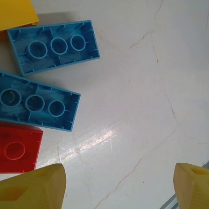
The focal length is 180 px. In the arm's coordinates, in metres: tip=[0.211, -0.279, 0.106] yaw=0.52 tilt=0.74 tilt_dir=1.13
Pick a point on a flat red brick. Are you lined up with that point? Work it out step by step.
Flat red brick: pixel (2, 149)
Where the gripper would land if lowered straight down: (60, 140)
Gap right in the image ~ -0.047 m
Gap up in the image ~ 0.005 m (as if seen from straight overhead; perspective puts the point's pixel below the landing spot)
Image right, in the arm's axes = (cos(yaw), sin(yaw)) = (cos(0.52), sin(0.52)) = (0.868, 0.497)
Image up, in the arm's axes = (-sin(yaw), cos(yaw)) = (-0.497, 0.868)
Move = gap right * image right + gap up * image up = -0.047 * (0.868, 0.497) + 0.005 * (-0.497, 0.868) = (-0.043, -0.019) m
Target = tip + move = (0.211, -0.279) + (-0.043, -0.019) = (0.168, -0.298) m
Distance to move = sqrt((-0.043)**2 + (-0.019)**2) = 0.047 m
Lined up (within 0.02 m)? 0.047 >= 0.02, so no
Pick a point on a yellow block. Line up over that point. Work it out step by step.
Yellow block: pixel (2, 12)
Where the gripper would land if lowered straight down: (60, 140)
Gap right in the image ~ -0.045 m
Gap up in the image ~ 0.091 m
Image right, in the arm's axes = (cos(yaw), sin(yaw)) = (cos(0.52), sin(0.52)) = (0.868, 0.497)
Image up, in the arm's axes = (-sin(yaw), cos(yaw)) = (-0.497, 0.868)
Move = gap right * image right + gap up * image up = -0.045 * (0.868, 0.497) + 0.091 * (-0.497, 0.868) = (-0.084, 0.057) m
Target = tip + move = (0.211, -0.279) + (-0.084, 0.057) = (0.127, -0.222) m
Distance to move = sqrt((-0.084)**2 + 0.057**2) = 0.102 m
Lined up before the move (within 0.02 m)? 0.102 >= 0.02, so no
